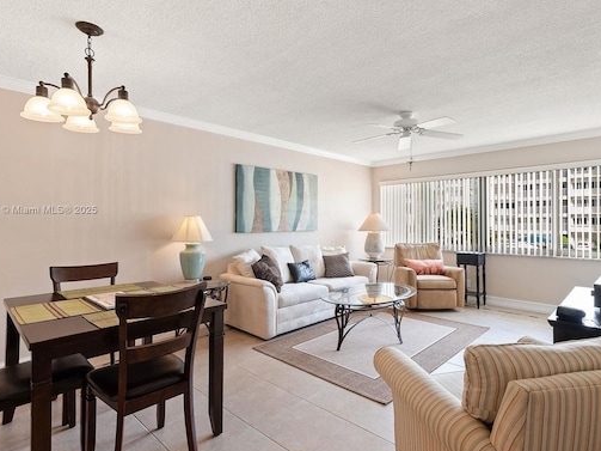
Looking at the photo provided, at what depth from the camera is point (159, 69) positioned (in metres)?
2.80

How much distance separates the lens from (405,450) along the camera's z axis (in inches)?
64.5

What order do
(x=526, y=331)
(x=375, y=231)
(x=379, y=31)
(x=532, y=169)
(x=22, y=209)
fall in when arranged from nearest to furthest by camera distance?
(x=379, y=31) → (x=22, y=209) → (x=526, y=331) → (x=532, y=169) → (x=375, y=231)

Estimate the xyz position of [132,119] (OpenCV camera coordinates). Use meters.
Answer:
(-0.99, -0.64, 2.17)

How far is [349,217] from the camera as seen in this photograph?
20.8ft

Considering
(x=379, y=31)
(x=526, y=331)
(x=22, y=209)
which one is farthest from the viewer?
(x=526, y=331)

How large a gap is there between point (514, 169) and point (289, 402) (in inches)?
175

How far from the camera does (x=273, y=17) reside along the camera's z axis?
2.01 meters

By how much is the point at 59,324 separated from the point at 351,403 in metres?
1.84

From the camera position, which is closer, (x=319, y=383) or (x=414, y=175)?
(x=319, y=383)

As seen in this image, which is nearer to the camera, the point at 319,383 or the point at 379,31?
the point at 379,31

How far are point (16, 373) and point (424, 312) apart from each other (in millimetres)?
4257

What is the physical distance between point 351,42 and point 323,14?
36 centimetres

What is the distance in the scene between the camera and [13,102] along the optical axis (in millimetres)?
3119

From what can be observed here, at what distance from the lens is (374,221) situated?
5.74m

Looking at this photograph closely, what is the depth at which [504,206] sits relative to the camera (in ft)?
16.7

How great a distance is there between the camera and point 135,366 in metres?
2.07

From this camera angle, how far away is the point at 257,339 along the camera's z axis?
3.89 m

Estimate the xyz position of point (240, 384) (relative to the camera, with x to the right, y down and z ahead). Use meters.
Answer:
(-0.45, 1.23, 2.86)

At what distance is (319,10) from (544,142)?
4.21 metres

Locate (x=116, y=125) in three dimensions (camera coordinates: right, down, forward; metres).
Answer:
(-1.13, -0.63, 2.26)

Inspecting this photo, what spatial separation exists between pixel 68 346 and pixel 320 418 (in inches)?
59.7

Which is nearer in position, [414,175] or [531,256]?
[531,256]
